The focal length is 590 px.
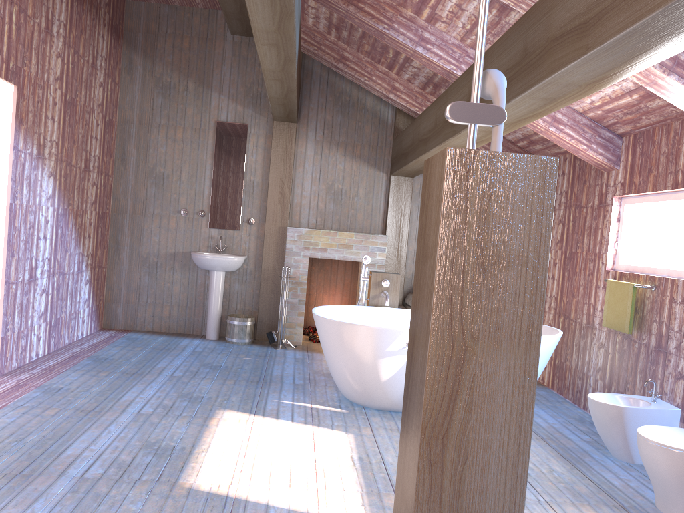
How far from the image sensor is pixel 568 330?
17.3 feet

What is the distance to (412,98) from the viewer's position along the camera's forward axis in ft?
19.9

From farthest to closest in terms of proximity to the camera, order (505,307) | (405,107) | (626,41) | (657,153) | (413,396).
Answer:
1. (405,107)
2. (657,153)
3. (626,41)
4. (413,396)
5. (505,307)

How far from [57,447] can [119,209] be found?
3.87 m

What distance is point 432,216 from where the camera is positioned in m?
1.41

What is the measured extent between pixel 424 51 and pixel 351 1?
0.67 metres

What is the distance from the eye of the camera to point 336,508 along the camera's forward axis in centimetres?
274

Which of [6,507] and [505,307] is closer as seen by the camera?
[505,307]

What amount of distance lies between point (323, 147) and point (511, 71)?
13.0 feet

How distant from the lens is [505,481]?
1352 mm

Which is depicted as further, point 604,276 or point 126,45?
point 126,45

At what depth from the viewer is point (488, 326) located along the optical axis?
1336 mm

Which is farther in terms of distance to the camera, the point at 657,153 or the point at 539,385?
the point at 539,385

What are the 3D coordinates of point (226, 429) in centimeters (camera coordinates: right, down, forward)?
(-72, 107, 367)

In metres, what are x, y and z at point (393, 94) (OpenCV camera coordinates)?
(0.52, -1.65, 6.05)

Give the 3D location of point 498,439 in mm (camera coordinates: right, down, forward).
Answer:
(356, 417, 1348)

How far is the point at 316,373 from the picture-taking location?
533 centimetres

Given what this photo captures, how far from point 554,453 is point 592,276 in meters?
1.76

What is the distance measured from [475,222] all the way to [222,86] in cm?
583

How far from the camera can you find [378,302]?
5329 millimetres

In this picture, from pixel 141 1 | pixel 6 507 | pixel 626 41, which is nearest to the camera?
pixel 626 41

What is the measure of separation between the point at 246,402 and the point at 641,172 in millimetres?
3322

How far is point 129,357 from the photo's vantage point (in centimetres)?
535
